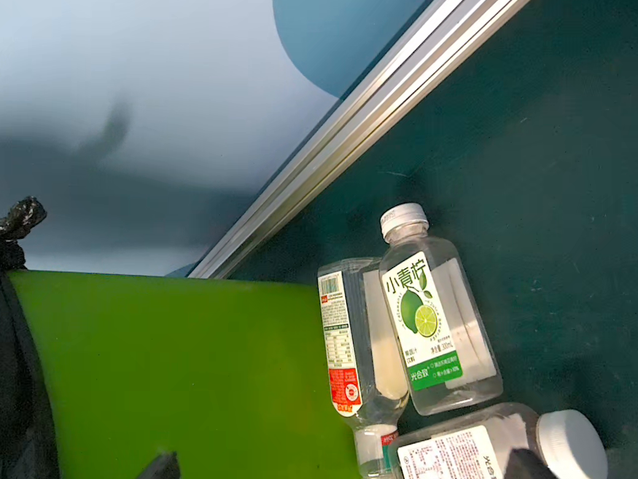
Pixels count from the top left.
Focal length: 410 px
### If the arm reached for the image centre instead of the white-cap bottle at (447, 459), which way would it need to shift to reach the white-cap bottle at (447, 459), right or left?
right

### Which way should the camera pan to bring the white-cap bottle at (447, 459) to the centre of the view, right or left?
right

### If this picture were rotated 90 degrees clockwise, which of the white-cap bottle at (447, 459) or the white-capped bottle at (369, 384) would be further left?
the white-cap bottle

